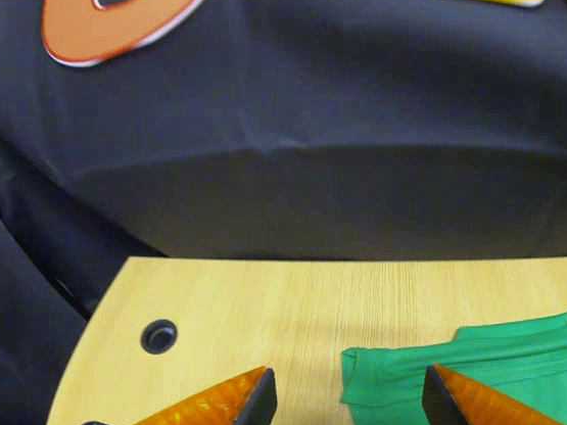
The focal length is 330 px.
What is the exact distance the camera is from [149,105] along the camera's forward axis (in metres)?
0.263

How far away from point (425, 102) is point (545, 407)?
303 millimetres

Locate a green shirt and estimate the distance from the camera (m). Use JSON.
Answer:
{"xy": [533, 382], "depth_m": 0.183}

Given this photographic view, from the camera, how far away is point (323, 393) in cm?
24.0

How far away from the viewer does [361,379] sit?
0.243 meters

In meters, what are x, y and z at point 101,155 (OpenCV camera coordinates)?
(-0.197, -0.072, 0.307)

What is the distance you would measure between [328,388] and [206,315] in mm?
164

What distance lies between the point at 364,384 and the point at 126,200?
0.329 meters

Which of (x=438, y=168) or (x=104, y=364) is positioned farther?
(x=104, y=364)

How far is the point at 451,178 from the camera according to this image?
247 mm

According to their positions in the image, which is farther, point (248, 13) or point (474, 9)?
point (248, 13)

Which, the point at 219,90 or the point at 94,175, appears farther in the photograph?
the point at 94,175

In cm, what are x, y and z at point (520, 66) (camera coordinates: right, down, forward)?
(15.5, -12.5, 16.4)

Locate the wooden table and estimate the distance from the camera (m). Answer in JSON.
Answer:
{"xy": [319, 311], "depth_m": 0.316}

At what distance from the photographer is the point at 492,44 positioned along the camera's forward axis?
16.2cm

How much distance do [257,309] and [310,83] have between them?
25.3 cm

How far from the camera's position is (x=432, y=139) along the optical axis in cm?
22.7

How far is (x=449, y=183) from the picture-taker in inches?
9.91

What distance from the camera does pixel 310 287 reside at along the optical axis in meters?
0.344
